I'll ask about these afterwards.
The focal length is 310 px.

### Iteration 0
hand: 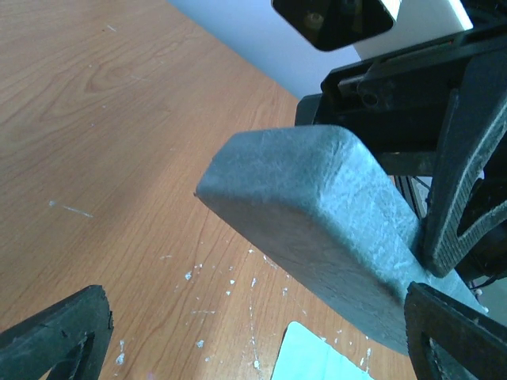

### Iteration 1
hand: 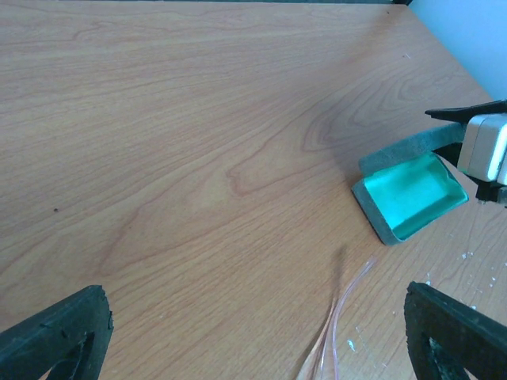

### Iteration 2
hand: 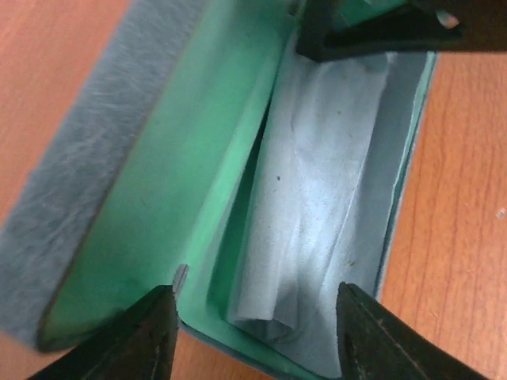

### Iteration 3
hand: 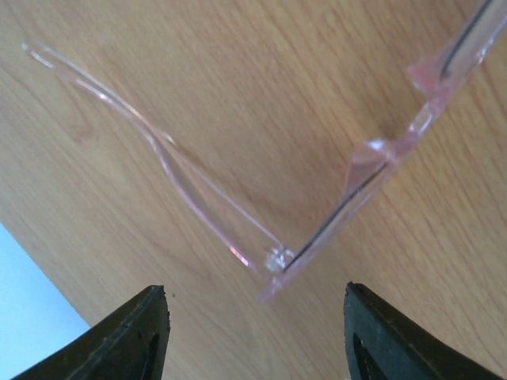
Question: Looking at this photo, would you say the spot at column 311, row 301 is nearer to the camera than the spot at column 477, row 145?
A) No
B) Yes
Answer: A

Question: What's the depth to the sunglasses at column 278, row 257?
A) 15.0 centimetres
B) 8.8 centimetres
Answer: A

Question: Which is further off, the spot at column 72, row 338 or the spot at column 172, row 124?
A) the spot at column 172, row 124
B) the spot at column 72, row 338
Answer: B

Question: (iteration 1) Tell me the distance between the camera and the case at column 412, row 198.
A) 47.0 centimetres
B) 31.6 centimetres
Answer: B

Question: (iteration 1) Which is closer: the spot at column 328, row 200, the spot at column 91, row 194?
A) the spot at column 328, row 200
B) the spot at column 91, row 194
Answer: B

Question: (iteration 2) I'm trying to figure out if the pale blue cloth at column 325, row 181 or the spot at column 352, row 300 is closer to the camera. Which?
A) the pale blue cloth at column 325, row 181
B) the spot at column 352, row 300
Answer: B

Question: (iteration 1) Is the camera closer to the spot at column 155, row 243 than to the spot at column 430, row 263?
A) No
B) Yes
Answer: B

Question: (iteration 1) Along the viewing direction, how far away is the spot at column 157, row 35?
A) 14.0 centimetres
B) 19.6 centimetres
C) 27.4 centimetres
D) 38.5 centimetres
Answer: C

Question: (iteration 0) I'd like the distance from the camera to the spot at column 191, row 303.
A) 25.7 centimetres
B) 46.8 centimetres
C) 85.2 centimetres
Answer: A

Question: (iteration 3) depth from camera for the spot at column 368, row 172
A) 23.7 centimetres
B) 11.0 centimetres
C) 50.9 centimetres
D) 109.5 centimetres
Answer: B

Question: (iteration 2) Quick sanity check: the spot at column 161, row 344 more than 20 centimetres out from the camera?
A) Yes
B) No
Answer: B

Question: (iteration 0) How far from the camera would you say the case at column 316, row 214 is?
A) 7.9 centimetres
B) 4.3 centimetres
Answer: A

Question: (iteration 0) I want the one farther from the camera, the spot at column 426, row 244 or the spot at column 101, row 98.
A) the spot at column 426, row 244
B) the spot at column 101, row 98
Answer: B

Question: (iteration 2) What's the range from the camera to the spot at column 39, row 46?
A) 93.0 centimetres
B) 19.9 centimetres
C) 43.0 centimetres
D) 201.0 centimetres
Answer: B

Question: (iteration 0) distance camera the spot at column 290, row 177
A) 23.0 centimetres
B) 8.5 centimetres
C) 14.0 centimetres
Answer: B

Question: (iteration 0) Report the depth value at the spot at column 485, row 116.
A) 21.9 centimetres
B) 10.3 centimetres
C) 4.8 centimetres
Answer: B

